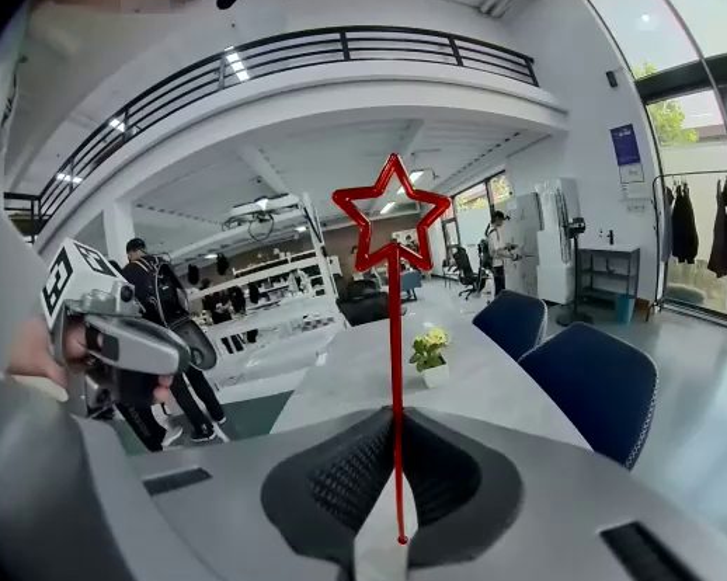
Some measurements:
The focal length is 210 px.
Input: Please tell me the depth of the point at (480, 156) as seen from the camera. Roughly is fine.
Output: 3.7 metres
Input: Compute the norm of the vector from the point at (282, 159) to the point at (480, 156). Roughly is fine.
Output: 3.9 metres
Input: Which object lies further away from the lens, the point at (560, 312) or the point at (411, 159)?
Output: the point at (411, 159)
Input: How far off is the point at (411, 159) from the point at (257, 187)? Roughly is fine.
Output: 2.7 metres
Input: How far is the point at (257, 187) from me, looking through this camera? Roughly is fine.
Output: 3.4 metres
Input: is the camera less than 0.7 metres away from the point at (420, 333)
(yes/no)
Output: no
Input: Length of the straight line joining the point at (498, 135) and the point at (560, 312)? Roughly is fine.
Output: 3.2 metres
